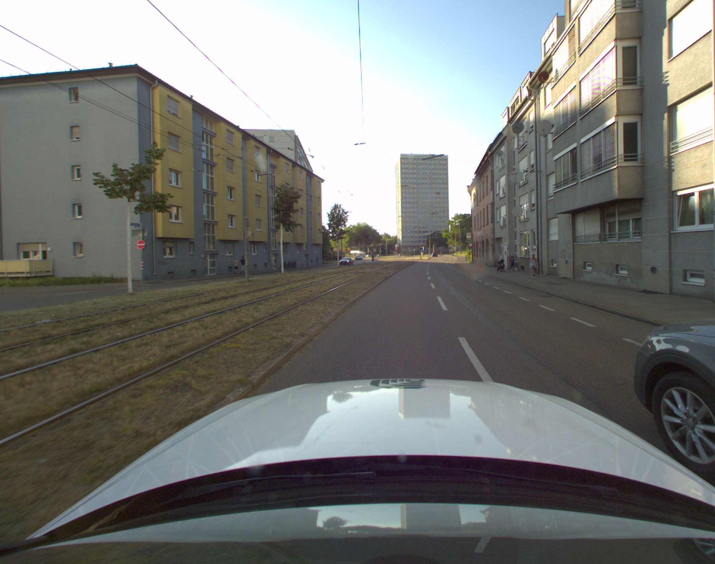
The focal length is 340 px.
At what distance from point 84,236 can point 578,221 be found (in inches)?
1281

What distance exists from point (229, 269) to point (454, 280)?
2508 centimetres

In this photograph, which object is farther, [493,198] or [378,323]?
[493,198]

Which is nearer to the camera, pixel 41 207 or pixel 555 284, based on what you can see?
pixel 555 284

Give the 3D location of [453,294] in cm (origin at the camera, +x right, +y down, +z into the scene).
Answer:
(375, 45, 1259)

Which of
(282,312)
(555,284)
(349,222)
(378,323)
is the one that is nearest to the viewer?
(378,323)

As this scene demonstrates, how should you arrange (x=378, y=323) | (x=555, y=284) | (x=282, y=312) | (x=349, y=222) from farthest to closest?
1. (x=349, y=222)
2. (x=555, y=284)
3. (x=282, y=312)
4. (x=378, y=323)

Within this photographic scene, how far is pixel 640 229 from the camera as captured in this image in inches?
441

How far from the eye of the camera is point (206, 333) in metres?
6.08

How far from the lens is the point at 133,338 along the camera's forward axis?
5.83 m

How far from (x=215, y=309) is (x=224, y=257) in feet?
91.1

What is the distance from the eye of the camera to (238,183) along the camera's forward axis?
35477 mm

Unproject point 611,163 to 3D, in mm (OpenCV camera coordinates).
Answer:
(9454, -4309, 11170)

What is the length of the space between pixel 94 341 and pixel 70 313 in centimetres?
457

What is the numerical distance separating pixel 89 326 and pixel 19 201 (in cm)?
2897

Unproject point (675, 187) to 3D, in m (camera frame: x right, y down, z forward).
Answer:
(10.08, -2.92, 9.34)

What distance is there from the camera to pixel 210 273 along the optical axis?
3326cm

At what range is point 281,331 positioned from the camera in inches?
247

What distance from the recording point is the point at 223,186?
33.2 m

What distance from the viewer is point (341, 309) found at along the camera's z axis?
29.7ft

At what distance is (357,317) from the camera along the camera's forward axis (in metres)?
8.23

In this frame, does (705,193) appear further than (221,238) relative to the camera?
No

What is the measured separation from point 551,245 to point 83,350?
69.3 feet
